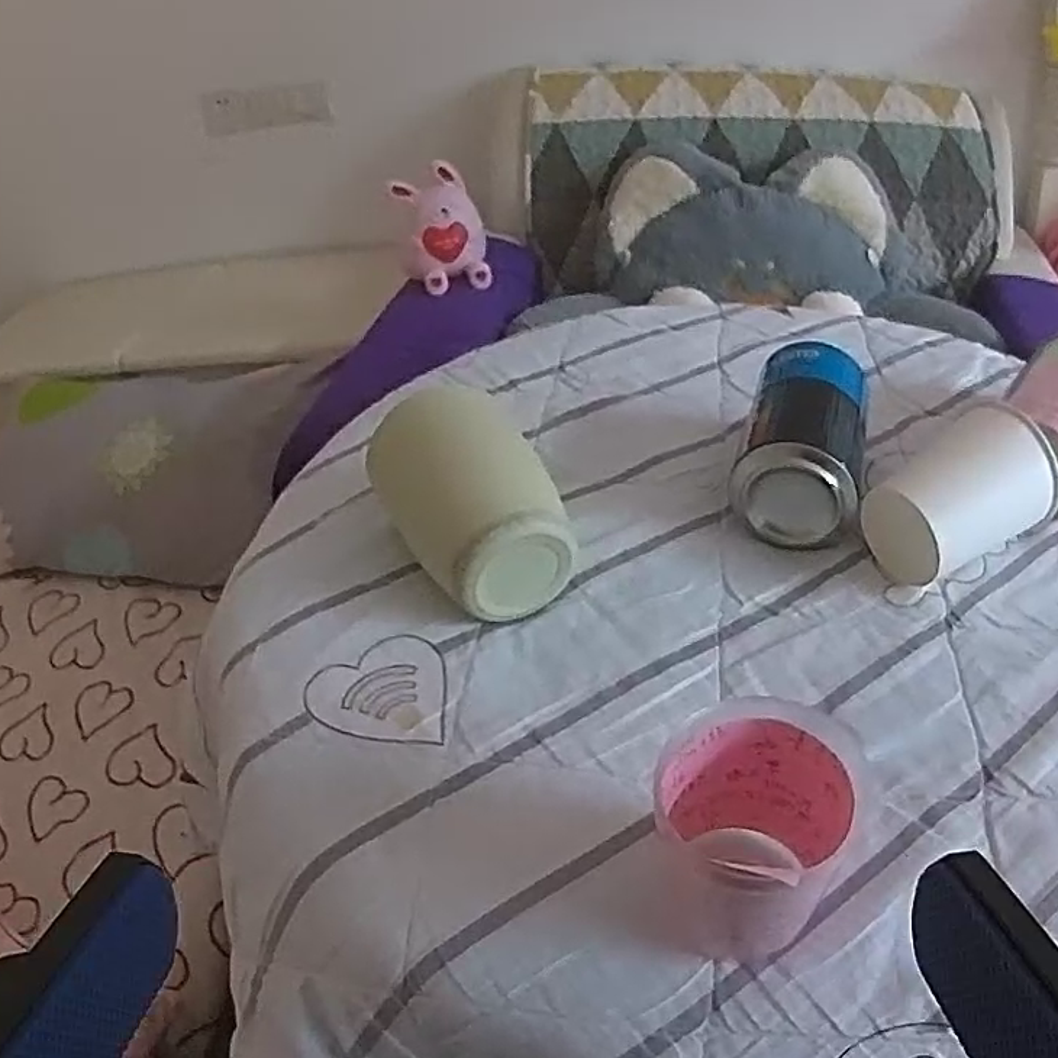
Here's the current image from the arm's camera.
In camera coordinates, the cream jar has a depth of 38.5 cm.
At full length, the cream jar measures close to 12.4 cm.
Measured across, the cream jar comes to 7.4 cm.
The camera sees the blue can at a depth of 40.2 cm.
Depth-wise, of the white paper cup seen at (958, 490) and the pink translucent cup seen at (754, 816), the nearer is the pink translucent cup.
